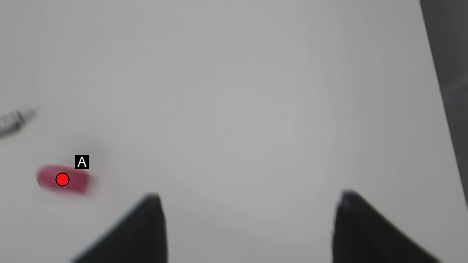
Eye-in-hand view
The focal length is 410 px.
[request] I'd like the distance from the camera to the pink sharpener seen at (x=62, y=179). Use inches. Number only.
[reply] 13.9
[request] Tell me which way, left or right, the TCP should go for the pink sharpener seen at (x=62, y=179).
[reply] left
